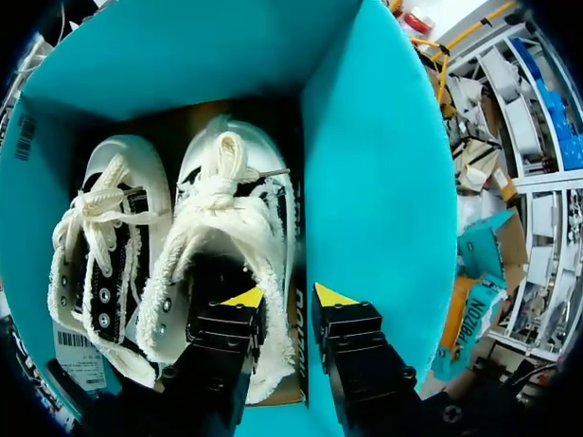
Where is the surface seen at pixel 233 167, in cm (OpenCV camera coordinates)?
(-3.3, -2.8, 10.6)

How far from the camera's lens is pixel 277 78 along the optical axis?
0.15 m

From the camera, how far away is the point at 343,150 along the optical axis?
11.2 cm

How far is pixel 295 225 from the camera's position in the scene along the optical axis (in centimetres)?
16.5

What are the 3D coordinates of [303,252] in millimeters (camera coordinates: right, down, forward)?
(10, 29, 173)

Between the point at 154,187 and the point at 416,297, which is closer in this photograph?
the point at 416,297

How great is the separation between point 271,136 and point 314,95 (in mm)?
61

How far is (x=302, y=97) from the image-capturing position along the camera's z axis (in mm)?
166

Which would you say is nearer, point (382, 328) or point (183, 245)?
point (382, 328)

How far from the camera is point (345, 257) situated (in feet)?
0.38

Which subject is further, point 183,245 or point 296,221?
point 296,221

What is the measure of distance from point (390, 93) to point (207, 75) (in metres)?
0.15

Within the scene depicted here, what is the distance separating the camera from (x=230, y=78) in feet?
0.47

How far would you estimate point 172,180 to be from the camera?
16.9 cm

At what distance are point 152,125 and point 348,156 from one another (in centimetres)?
20.6

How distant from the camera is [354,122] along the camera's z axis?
0.319 feet

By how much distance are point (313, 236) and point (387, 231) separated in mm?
83
